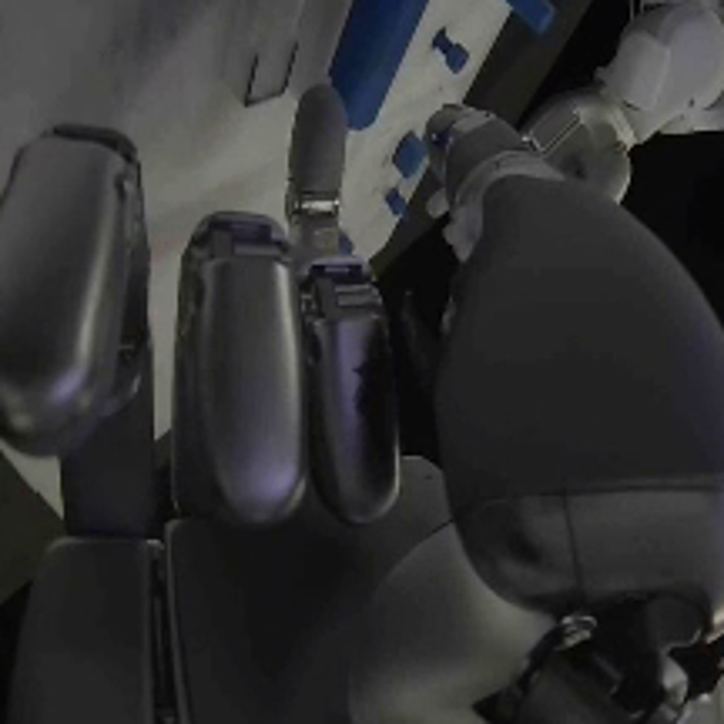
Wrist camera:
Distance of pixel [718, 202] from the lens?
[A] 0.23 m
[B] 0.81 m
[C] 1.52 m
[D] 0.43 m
[B]

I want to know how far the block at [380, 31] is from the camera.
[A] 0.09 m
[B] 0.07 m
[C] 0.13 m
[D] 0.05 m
[C]

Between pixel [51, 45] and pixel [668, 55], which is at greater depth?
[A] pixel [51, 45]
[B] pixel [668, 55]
[B]

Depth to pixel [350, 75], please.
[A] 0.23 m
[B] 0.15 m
[B]

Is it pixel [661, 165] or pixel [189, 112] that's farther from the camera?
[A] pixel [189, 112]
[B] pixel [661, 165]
[B]

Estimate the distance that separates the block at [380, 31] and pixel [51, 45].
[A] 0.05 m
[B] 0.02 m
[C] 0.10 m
[C]

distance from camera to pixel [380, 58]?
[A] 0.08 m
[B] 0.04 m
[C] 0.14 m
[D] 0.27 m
[C]

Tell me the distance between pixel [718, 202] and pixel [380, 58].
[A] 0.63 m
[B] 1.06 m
[B]

